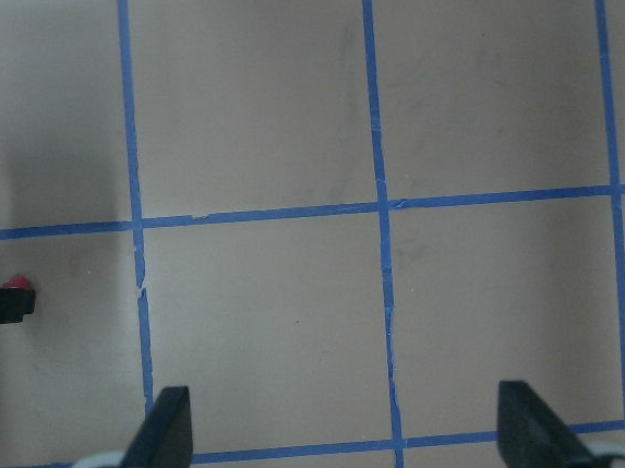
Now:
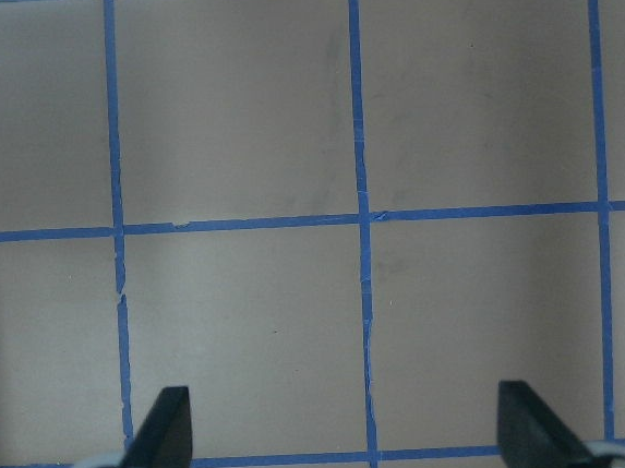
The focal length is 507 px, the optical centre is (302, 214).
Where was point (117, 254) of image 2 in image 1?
[136, 248]
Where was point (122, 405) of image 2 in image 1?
[145, 400]
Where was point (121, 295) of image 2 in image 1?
[142, 288]
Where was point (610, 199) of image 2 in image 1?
[621, 182]
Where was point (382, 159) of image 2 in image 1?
[399, 148]
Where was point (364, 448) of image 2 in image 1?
[389, 436]
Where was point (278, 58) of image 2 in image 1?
[294, 49]
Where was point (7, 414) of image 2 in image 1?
[26, 413]
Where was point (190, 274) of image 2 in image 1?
[210, 266]
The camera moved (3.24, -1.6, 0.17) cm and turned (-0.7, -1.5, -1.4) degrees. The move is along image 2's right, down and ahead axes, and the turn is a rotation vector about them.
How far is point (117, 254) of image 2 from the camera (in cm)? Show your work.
In image 1: (136, 248)
Lens distortion: small
With the camera's turn undone = (136, 248) rotated by (0.7, 1.5, 1.4) degrees = (150, 238)
Shift in x = 150 - 117 = 33 px
Pixels from centre = 150 - 302 = -152 px
Depth = (focal length × move right - pixels from centre × move ahead) / shift = (507 × 3.24 - (-152) × 0.17) / 33 = (1642.68 - (-25.84)) / 33 = 1668.52 / 33 = 50.6 cm
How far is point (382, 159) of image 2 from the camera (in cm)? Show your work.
In image 1: (399, 148)
Lens distortion: small
With the camera's turn undone = (399, 148) rotated by (0.7, 1.5, 1.4) degrees = (415, 144)
Shift in x = 415 - 382 = 33 px
Pixels from centre = 415 - 302 = 113 px
Depth = (focal length × move right - pixels from centre × move ahead) / shift = (507 × 3.24 - 113 × 0.17) / 33 = (1642.68 - 19.21) / 33 = 1623.47 / 33 = 49.2 cm
